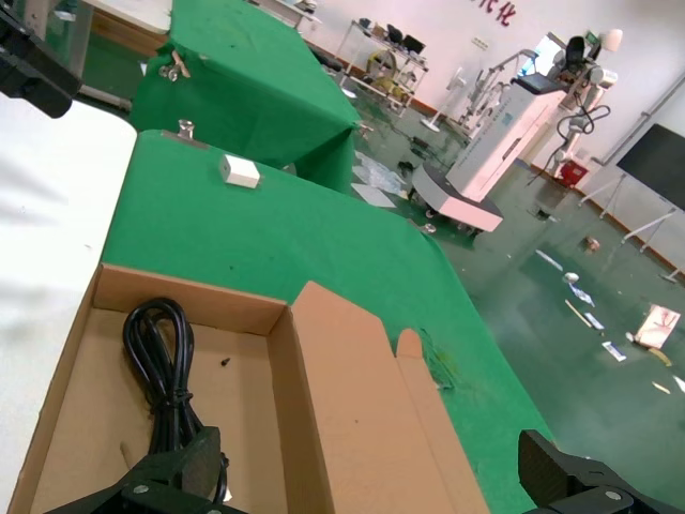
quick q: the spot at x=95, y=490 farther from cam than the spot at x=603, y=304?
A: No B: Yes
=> A
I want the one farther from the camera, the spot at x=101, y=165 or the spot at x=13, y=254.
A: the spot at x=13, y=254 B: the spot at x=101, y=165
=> B
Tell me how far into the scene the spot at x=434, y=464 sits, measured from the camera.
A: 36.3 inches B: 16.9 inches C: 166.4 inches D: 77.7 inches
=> B
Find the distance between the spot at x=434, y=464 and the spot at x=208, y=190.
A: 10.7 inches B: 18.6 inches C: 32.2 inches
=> B
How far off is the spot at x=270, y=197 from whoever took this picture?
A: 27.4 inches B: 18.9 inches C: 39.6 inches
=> A
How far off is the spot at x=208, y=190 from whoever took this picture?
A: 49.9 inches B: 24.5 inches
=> B
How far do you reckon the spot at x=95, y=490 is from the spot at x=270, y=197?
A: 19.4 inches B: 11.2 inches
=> A
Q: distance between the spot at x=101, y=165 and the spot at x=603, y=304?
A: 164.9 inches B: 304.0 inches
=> A
